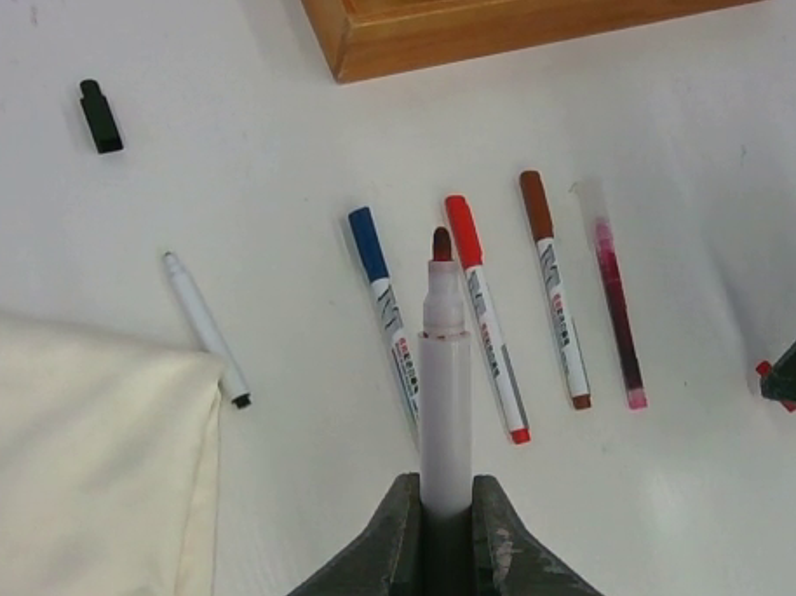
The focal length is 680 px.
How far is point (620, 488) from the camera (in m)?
0.382
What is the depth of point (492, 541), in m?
0.103
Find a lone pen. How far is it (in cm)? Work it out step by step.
Position in the image: (204, 328)
Opposite edges: (165, 253), (247, 407)
Apparent span = sqrt((247 - 165)**2 + (407 - 253)**2) = 174 px
Actual span ~ 8.5 cm
Distance = focal length * actual span / apparent span = 680 * 8.5 / 174 = 33.2 cm
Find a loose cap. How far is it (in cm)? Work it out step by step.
Position in the image: (101, 115)
Opposite edges: (85, 79), (112, 153)
Apparent span = sqrt((112 - 85)**2 + (153 - 79)**2) = 79 px
Actual span ~ 3.8 cm
Distance = focal length * actual span / apparent span = 680 * 3.8 / 79 = 32.7 cm
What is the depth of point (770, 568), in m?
0.403
